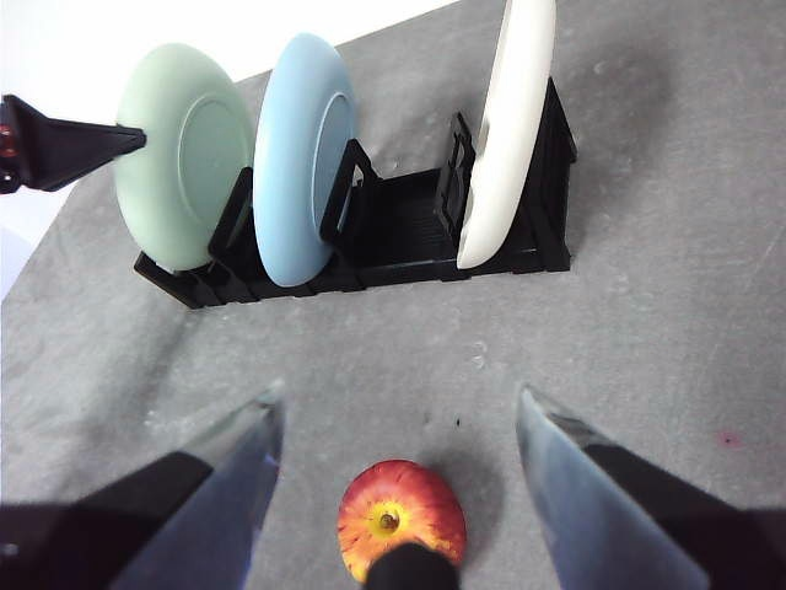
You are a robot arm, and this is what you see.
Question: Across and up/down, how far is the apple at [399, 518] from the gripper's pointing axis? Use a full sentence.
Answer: The alignment correction needed for the apple at [399, 518] in gripper coordinates is 0.1 in left and 5.9 in down.

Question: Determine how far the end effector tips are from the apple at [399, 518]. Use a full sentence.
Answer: The apple at [399, 518] lies roughly 7.6 in from the fingertips.

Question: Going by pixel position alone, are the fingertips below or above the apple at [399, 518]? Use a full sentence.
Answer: In the image, the fingertips are above the apple at [399, 518].

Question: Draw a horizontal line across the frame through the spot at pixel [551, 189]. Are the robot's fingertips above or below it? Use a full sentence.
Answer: In the frame, the robot's fingertips are below the spot at pixel [551, 189].

